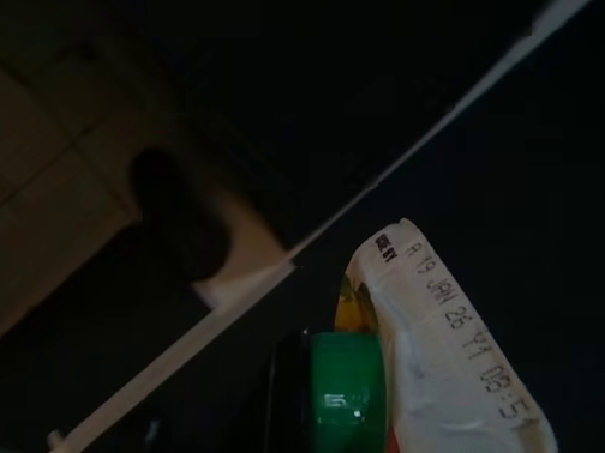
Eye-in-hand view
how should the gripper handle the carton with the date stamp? grip gently, keep upright
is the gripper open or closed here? can't tell, too dark to see the fingers
Work out how far the green cap at column 343, row 410 is from the camera's viewpoint. Answer in cm. Number only. 8.0
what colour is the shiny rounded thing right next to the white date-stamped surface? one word green
